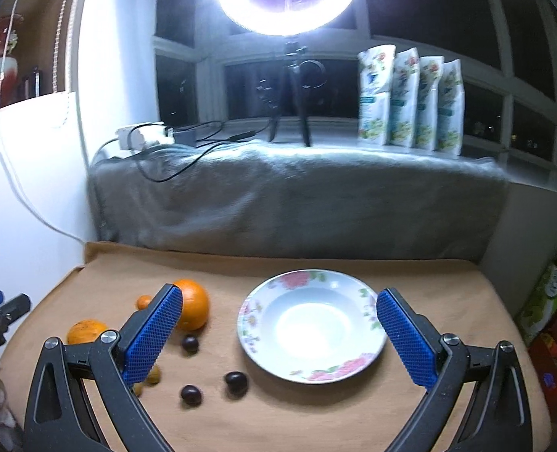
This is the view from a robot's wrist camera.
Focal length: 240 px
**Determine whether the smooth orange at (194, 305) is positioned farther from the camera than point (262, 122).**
no

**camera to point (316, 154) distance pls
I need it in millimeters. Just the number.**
322

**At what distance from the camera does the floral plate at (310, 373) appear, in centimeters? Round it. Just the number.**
21

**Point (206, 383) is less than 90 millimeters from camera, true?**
no

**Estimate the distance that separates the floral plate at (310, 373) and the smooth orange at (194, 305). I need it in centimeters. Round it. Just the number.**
16

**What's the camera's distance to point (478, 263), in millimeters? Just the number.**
345

